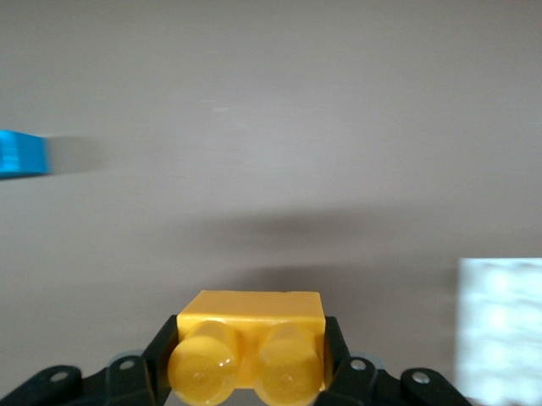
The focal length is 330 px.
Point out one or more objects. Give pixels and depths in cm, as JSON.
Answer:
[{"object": "blue brick", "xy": [21, 156], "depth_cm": 25.4}, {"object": "yellow block", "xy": [250, 338], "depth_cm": 13.8}]

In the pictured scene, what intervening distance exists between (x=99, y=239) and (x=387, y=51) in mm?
300

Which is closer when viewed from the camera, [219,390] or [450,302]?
[219,390]

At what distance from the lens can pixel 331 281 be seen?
292mm

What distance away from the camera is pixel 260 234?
0.952 ft

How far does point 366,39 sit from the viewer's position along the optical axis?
274 millimetres

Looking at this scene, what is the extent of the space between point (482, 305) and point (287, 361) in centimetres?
24.6

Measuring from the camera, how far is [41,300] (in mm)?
299

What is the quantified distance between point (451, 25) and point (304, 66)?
0.127 metres

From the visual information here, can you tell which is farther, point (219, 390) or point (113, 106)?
point (113, 106)

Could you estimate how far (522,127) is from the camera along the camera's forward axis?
0.912 ft

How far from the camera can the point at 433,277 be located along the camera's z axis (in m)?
0.290

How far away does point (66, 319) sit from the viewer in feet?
0.983

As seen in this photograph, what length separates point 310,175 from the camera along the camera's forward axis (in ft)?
0.935

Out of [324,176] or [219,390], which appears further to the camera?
[324,176]

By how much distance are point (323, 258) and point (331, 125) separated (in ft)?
0.380

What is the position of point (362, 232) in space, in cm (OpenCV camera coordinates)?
(7.8, 2.2, 28.8)

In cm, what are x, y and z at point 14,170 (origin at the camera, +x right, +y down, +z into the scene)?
(-19.9, -2.8, 25.1)
